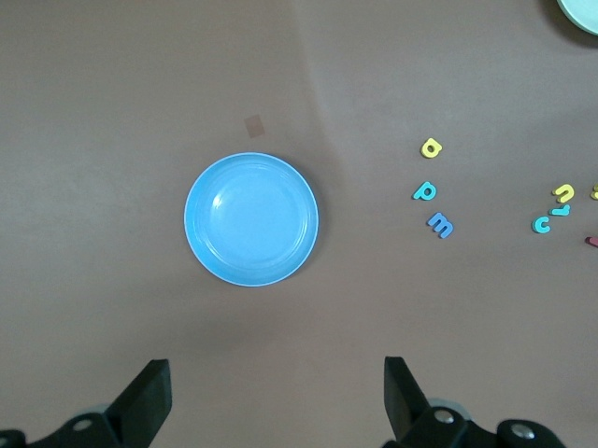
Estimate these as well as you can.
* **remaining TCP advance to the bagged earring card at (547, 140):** can't see any bagged earring card
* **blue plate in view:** yes
